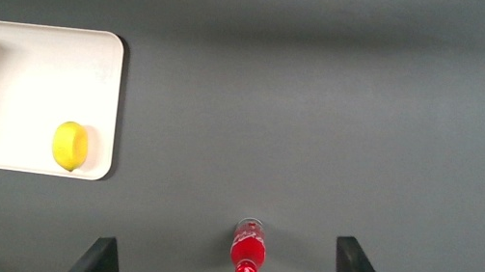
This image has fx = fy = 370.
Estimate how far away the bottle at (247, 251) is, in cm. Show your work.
Physical size ≈ 4.8 cm
Edge pixels: (230, 251), (264, 251)
Size in the image = 264 - 230 = 34 px
Distance = focal length · physical size / size in the image = 370 · 4.8 / 34 = 52.2 cm
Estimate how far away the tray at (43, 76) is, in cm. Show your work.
Physical size ≈ 27.1 cm
Edge pixels: (15, 170), (29, 24)
Size in the image = √((29 - 15)² + (170 - 24)²) = 147 px
Distance = focal length · physical size / size in the image = 370 · 27.1 / 147 = 68.2 cm
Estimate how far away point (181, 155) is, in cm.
66.6
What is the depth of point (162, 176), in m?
0.666
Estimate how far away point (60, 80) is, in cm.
67.9
